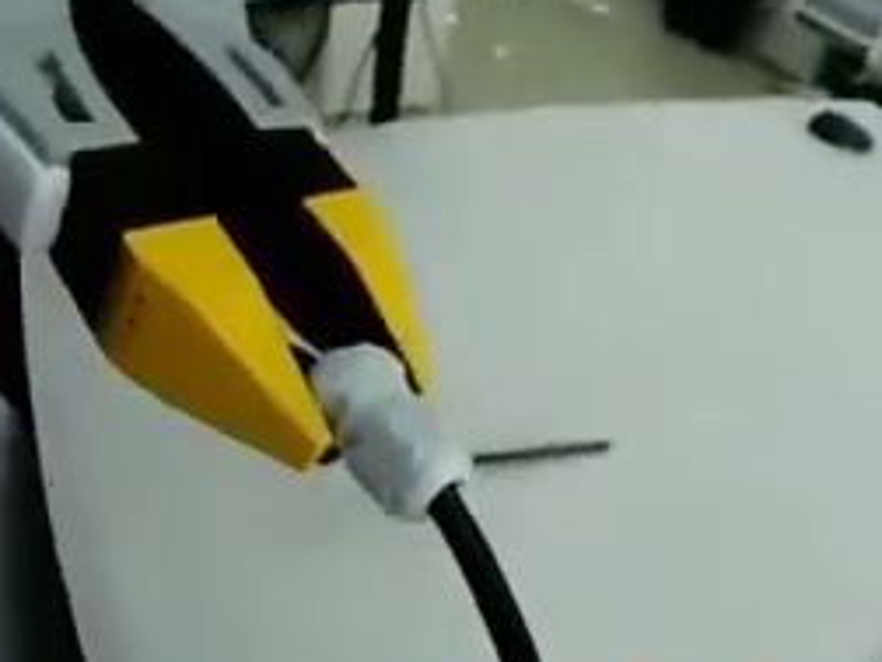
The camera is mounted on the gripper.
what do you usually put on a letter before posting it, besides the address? A postage stamp
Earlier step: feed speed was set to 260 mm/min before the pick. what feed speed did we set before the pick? The feed speed was set to 260 mm/min.
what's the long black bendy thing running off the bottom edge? A black cable or hose
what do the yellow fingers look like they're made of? They look like hard plastic.
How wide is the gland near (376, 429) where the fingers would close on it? ~1.6 cm
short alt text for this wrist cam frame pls Gripper working above a white table
